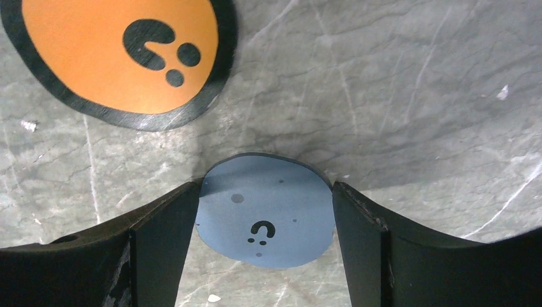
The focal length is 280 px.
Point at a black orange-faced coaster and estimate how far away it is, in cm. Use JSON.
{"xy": [130, 59], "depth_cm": 11.5}
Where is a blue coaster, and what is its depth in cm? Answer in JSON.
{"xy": [266, 220], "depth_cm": 16.0}
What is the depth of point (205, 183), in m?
0.149
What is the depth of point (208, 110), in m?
0.129
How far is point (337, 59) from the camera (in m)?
0.117
